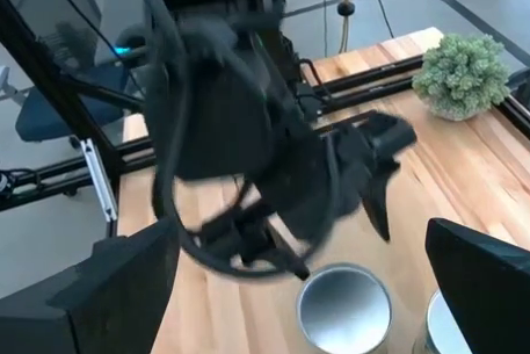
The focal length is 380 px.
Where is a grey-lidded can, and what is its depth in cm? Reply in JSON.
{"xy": [343, 303], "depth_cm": 31.2}
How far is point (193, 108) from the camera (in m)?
0.179
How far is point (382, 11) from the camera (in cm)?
260.6
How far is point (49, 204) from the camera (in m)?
1.975
